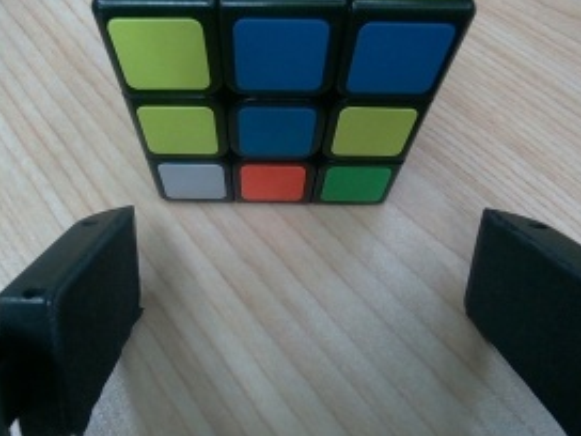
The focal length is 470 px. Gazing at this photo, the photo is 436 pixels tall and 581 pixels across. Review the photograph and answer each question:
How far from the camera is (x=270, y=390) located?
94 millimetres

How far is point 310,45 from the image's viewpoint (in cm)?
7.1

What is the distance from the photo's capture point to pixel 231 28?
6.7 cm

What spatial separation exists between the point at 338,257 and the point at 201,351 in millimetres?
37

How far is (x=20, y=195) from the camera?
111 mm

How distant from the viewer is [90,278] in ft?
0.206

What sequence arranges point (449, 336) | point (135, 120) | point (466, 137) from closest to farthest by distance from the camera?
point (135, 120) < point (449, 336) < point (466, 137)

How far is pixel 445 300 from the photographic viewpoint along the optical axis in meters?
0.106

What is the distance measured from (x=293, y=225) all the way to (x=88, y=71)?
7.7 centimetres

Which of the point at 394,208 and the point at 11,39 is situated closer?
the point at 394,208

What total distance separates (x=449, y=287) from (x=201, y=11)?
7.8 centimetres

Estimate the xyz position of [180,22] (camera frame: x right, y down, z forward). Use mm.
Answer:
(-16, -28, 66)

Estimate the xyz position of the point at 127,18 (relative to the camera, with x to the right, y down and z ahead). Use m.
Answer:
(-0.024, -0.029, 0.065)

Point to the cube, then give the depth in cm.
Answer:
[283,80], 7.7 cm

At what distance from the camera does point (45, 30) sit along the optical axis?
139 millimetres

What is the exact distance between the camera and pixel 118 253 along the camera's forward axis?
0.073m

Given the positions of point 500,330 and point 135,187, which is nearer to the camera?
point 500,330
